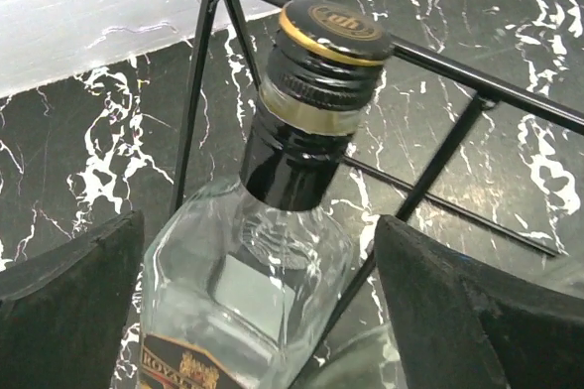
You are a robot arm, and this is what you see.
[request] From where this photo was taken, how far away is the dark-capped bottle at [252, 253]?
[1] 5.6 inches [2] 9.3 inches
[reply] 1
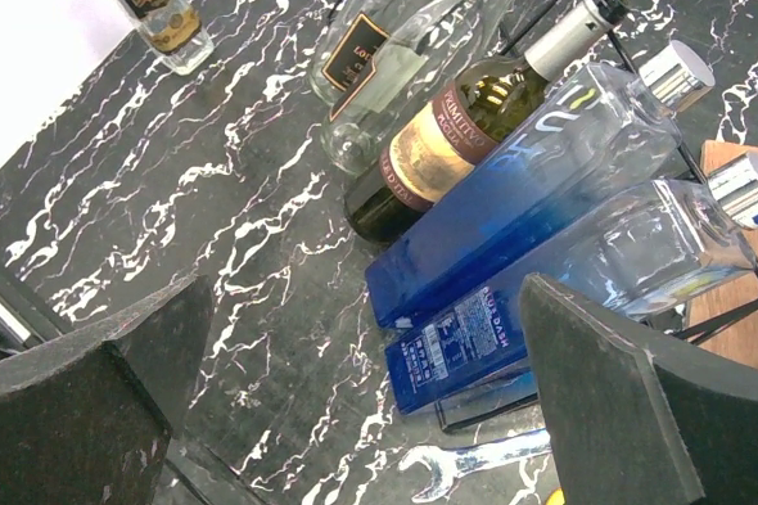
[request] From where this photo was taken, how far away is the dark wine bottle at [486, 100]?
[1] 26.4 inches [2] 16.4 inches
[reply] 2
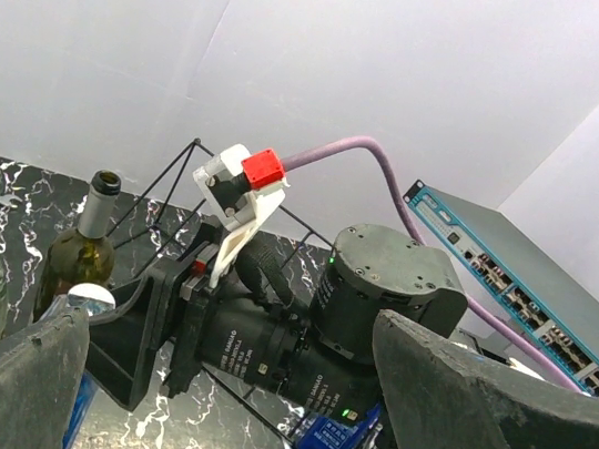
[request] From where this photo was taken, how far away is the bottle at [80, 256]?
[1] 20.1 inches [2] 3.8 inches [3] 6.6 inches [4] 11.6 inches
[reply] 1
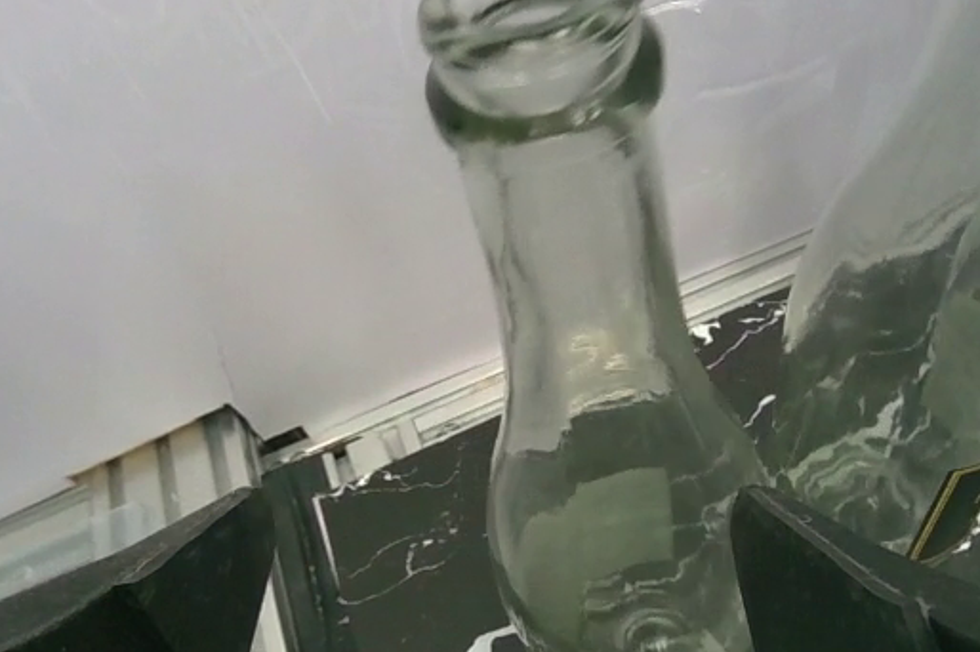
[request] From where this photo was taken, how far away is the gold label at [967, 485]?
[1] 16.6 inches [2] 10.4 inches [3] 26.3 inches
[reply] 2
